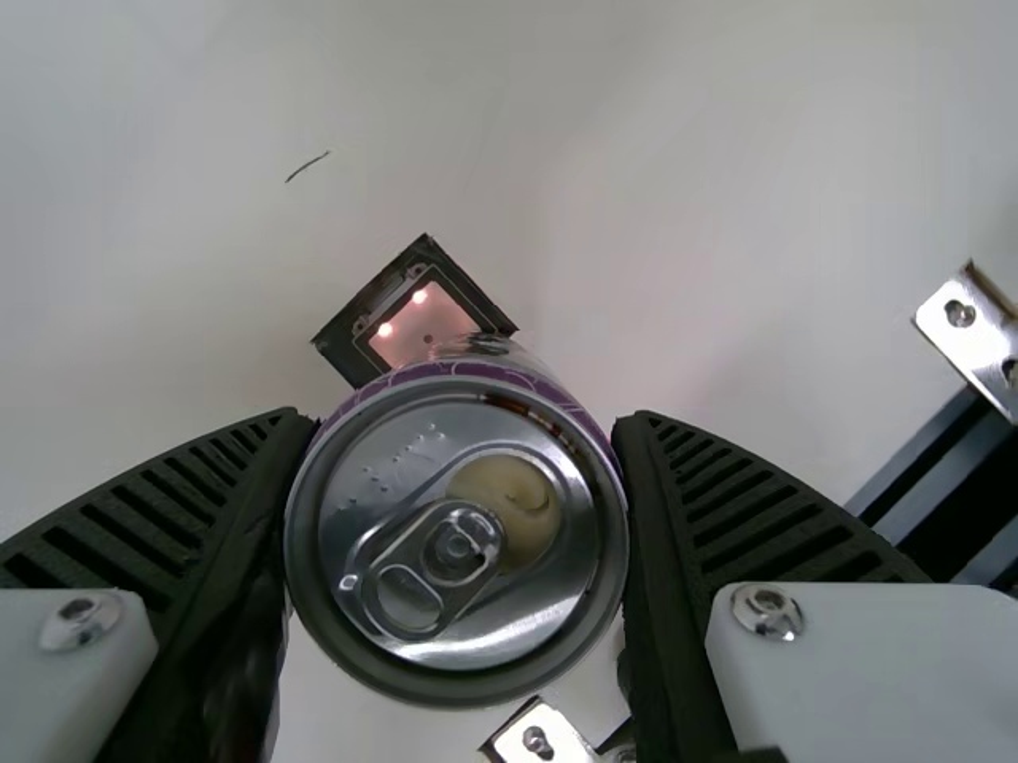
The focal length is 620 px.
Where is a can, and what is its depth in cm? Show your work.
Location: (457, 541)
Edges: (321, 647), (593, 421)
Apparent span = √((593 − 321)² + (647 − 421)²) = 354 px
Real span ≈ 5.8 cm
Depth = focal length × real span ÷ apparent span = 620 × 5.8 ÷ 354 = 10.2 cm
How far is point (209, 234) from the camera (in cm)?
27.0
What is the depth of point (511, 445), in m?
0.10
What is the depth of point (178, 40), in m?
0.27
